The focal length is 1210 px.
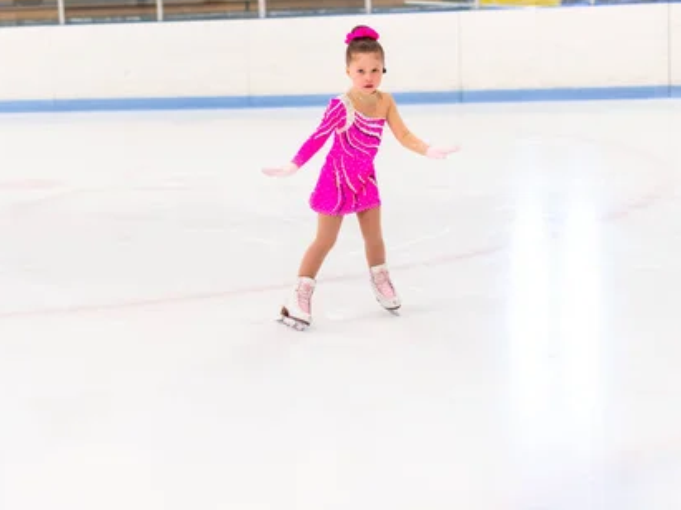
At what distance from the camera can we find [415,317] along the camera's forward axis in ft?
10.0

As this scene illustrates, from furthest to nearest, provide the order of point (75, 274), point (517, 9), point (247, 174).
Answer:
1. point (517, 9)
2. point (247, 174)
3. point (75, 274)

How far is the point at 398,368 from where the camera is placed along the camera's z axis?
261 centimetres

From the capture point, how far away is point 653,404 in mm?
2298

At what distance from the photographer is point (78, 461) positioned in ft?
6.80

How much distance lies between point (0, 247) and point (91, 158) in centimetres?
257

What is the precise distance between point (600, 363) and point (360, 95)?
0.89 metres

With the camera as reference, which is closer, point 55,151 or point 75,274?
point 75,274

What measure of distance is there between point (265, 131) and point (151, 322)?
4.73 meters

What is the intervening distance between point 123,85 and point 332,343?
24.2ft

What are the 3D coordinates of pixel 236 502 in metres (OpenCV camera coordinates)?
(-0.16, 0.38, 1.87)

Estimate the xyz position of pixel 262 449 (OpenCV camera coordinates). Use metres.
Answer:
(-0.14, 0.34, 2.11)

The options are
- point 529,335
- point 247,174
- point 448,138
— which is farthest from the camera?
point 448,138

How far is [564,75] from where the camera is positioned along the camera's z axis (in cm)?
905

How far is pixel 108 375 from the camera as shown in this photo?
260 cm

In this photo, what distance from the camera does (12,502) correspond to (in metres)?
1.89

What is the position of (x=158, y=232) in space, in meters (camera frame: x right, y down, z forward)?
(-0.66, -0.08, 4.33)

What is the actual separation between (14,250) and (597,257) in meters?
1.92

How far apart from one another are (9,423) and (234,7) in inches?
302

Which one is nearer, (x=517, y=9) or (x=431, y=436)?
(x=431, y=436)

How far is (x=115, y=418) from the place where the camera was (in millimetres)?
2307

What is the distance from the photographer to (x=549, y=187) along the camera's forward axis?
4.99 metres

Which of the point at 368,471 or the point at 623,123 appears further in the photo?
the point at 623,123
